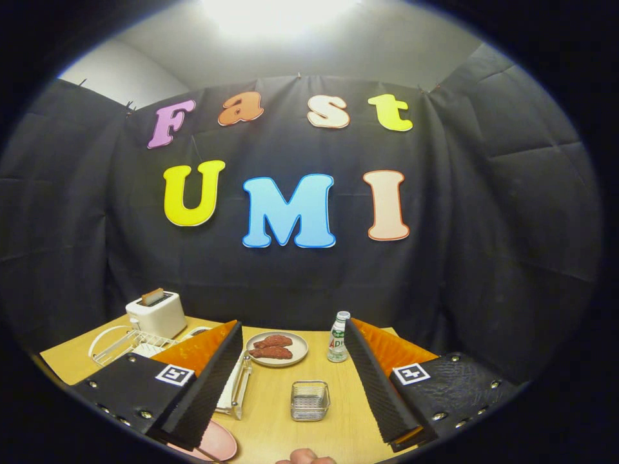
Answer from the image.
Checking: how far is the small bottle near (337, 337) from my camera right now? 19.3 inches
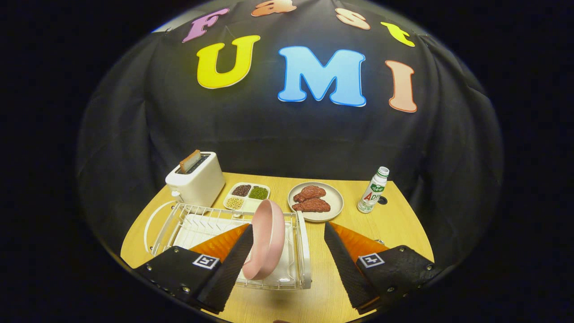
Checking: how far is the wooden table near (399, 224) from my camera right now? 15.2 inches
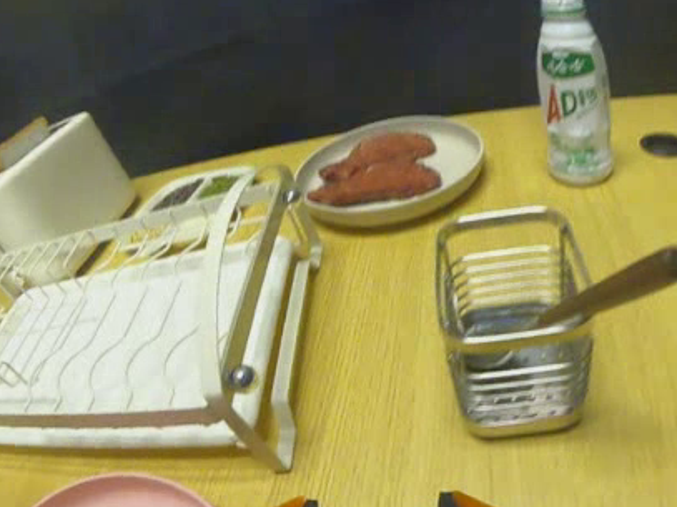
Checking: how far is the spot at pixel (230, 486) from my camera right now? 11.5 inches
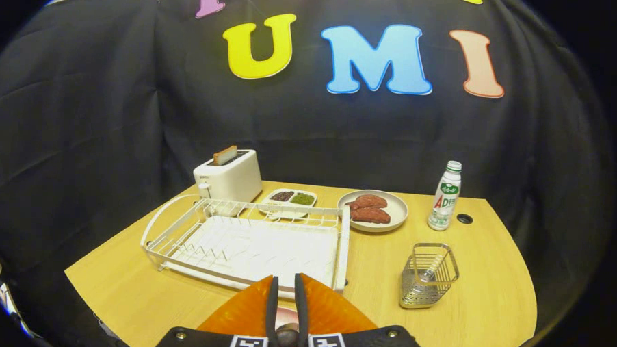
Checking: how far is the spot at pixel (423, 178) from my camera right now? 28.0 inches
